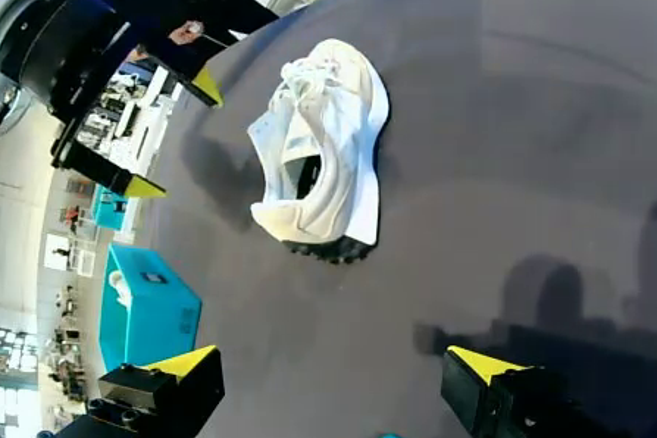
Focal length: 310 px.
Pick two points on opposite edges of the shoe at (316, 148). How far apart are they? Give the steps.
True span ≈ 13.4 cm
Edge pixels: (252, 143), (375, 154)
Apparent span = √((375 - 252)² + (154 - 143)²) = 123 px
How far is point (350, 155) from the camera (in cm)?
29.8
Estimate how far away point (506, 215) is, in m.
0.239
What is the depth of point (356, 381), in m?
0.300
